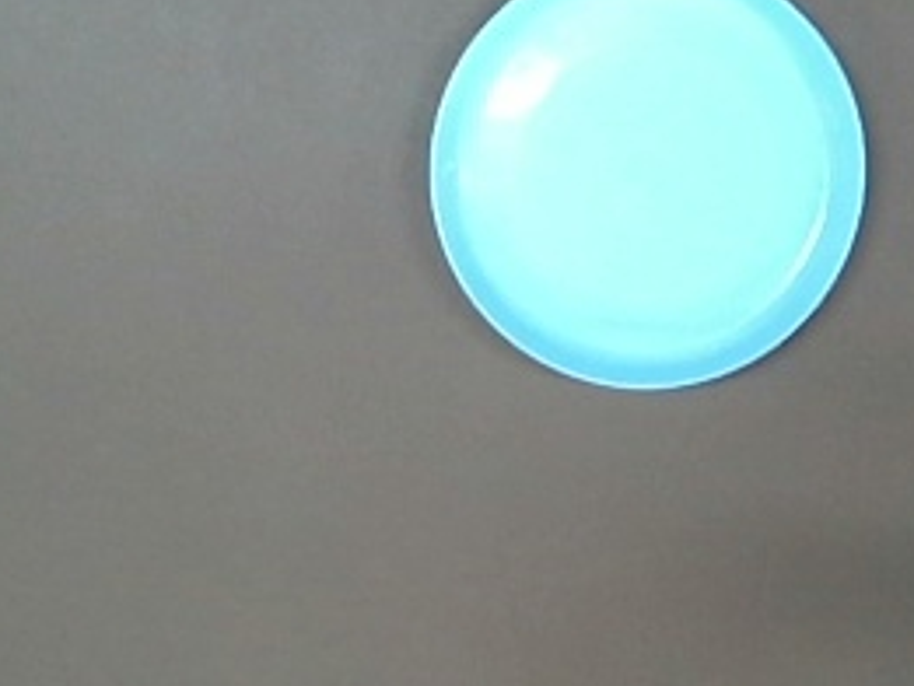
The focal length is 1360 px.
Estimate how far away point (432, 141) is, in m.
0.586
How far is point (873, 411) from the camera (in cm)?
60.7
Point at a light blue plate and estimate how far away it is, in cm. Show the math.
Pixel: (646, 141)
Edges: (432, 169), (863, 169)
Span in the image = 863 - 432 = 431 px
Real span: about 18.5 cm
Distance from the camera = focal length * real span / span in the image = 1360 * 18.5 / 431 = 58.4 cm
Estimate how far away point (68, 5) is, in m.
0.602
